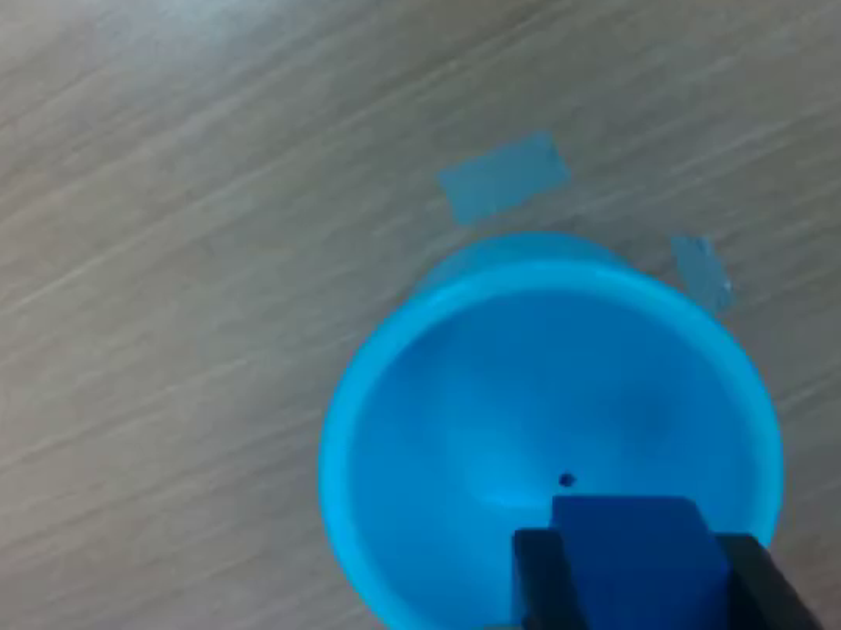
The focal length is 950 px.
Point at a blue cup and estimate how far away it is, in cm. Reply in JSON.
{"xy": [542, 371], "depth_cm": 27.0}
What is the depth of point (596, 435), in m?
0.273
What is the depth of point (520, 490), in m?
0.278
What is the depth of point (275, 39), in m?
0.259
